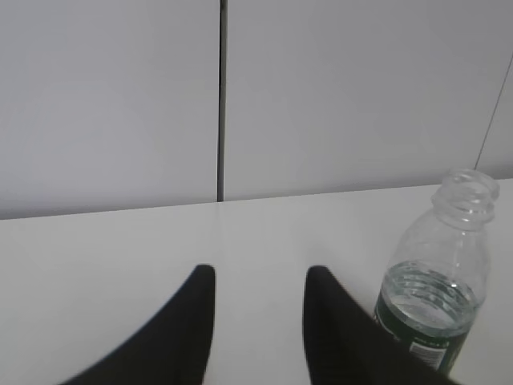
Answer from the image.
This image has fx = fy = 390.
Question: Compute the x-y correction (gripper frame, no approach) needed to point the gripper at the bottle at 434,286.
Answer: 4.1 in right, 3.0 in down

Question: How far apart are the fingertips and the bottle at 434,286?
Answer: about 6.5 in

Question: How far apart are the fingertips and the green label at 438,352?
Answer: about 7.2 in

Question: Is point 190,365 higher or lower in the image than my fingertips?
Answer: lower

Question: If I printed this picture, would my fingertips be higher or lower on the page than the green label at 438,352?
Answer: higher

